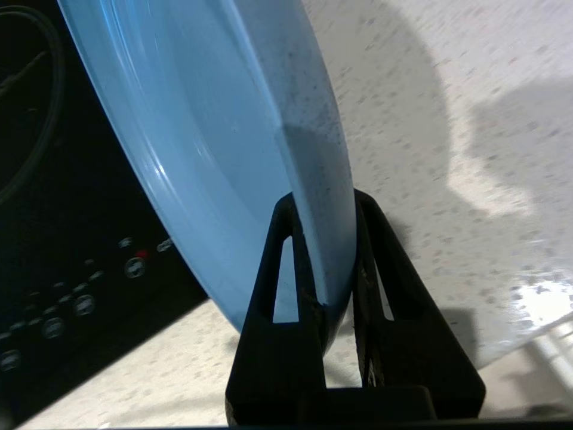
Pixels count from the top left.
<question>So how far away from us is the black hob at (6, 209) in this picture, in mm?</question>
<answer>The camera is separated from the black hob at (6, 209) by 321 mm.</answer>
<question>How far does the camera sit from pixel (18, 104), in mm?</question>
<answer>Pixel (18, 104) appears at a camera distance of 341 mm.</answer>
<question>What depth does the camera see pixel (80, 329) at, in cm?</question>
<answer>Along the camera's viewing axis, pixel (80, 329) is 27.1 cm out.</answer>
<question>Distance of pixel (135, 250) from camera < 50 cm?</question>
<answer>Yep</answer>
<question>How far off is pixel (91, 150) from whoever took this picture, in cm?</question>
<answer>The estimated depth of pixel (91, 150) from the camera is 30.0 cm.</answer>
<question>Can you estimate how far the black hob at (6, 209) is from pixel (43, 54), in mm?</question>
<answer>The Euclidean distance from pixel (43, 54) to the black hob at (6, 209) measures 139 mm.</answer>
